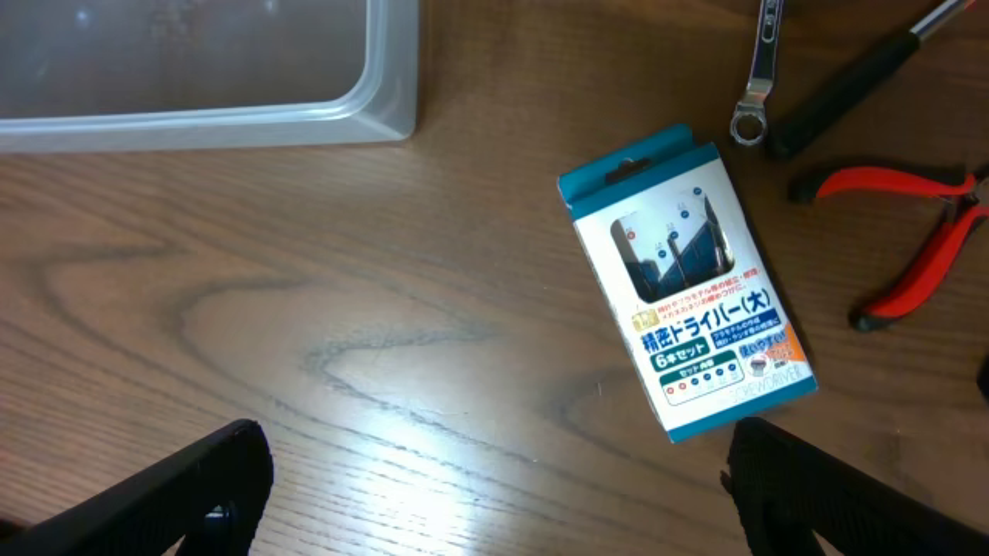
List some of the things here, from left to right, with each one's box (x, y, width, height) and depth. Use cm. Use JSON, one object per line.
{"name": "screwdriver set box", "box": [558, 125, 259, 317], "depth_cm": 24.7}
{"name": "silver wrench", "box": [731, 0, 52, 147], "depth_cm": 25.7}
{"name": "black screwdriver", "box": [766, 0, 209, 159], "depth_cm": 24.5}
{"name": "red pliers", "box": [790, 165, 199, 167], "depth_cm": 24.3}

